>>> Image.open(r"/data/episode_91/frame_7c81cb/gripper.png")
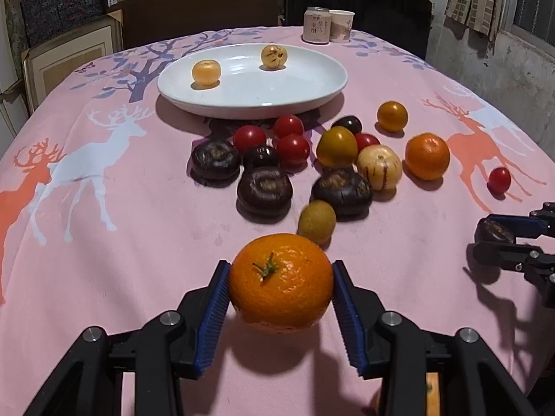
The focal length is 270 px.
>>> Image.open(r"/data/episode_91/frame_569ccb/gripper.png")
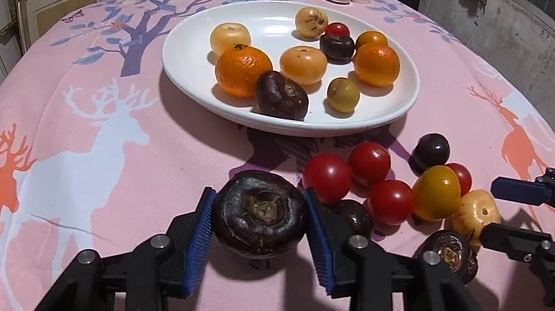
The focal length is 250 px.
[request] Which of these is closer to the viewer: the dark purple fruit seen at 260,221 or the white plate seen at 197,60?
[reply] dark purple fruit
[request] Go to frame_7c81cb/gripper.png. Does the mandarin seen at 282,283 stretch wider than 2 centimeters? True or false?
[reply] True.
